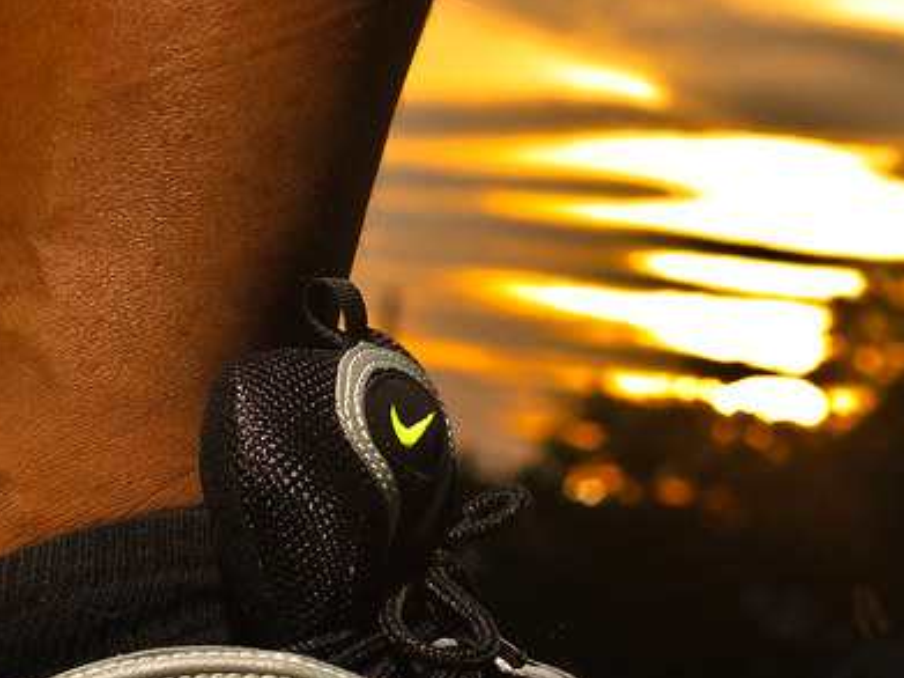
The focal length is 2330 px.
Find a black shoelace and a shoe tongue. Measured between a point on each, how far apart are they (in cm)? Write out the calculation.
Black shoelace: pixel (479, 651), depth ≈ 45.1 cm
Shoe tongue: pixel (322, 473), depth ≈ 44.1 cm
Difference in the image plane ≈ 4.6 cm
Depth difference = 45.1 - 44.1 = 1.0 cm
Total distance = √(difference in the image plane² + depth difference²) = √(4.6² + 1.0²) = 4.7 cm
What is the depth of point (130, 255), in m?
0.45
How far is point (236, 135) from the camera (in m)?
0.45
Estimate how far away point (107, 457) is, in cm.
46.3
